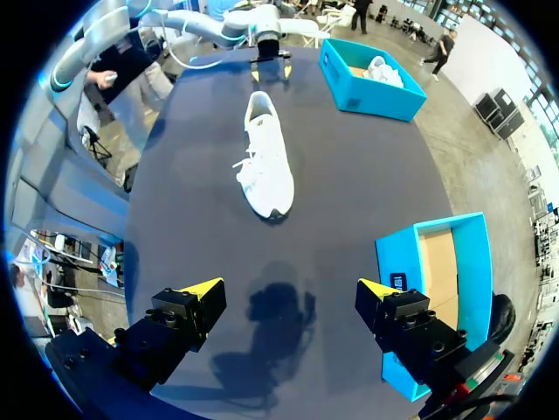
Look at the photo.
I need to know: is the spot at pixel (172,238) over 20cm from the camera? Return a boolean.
true
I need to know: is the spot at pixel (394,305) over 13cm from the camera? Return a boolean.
false
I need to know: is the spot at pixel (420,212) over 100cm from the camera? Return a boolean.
false
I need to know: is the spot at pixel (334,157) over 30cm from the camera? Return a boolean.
true
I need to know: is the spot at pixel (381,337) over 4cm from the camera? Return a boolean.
true
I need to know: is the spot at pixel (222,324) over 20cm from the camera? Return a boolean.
true
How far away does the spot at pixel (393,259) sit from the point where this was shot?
approximately 31.2cm
